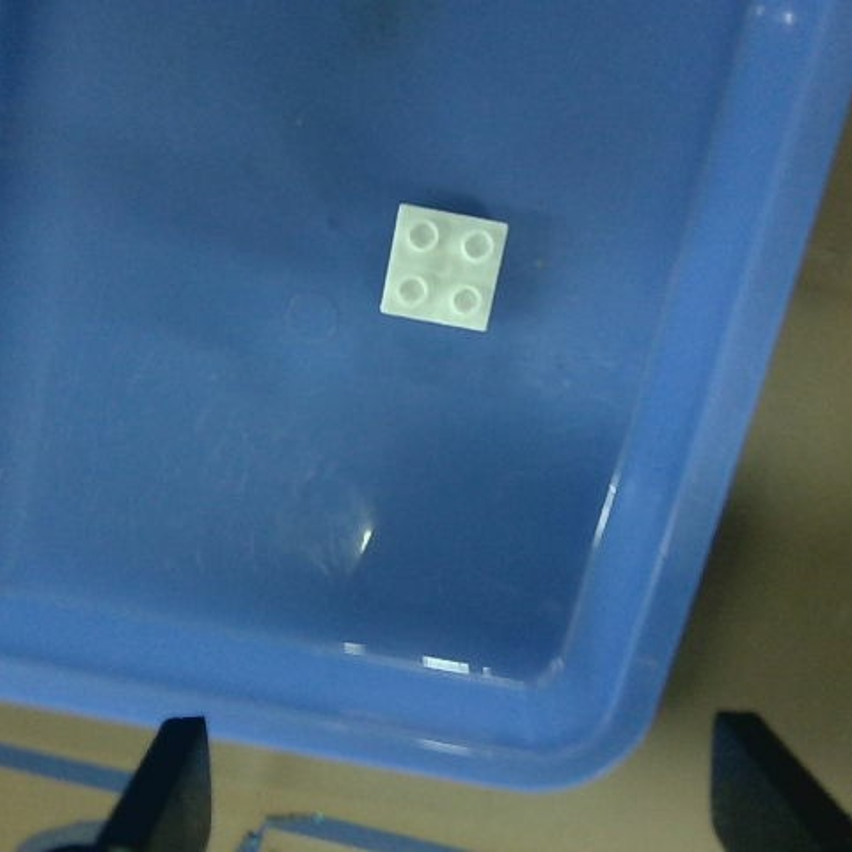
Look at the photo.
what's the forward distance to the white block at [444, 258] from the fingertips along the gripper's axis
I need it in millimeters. 96
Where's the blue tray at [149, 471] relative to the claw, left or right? left
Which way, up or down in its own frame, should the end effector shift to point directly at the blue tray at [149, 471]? up
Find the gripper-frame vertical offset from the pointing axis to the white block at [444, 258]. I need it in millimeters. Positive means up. 98
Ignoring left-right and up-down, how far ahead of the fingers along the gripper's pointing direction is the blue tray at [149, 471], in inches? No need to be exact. 5
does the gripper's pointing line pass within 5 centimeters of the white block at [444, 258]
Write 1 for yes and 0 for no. 0
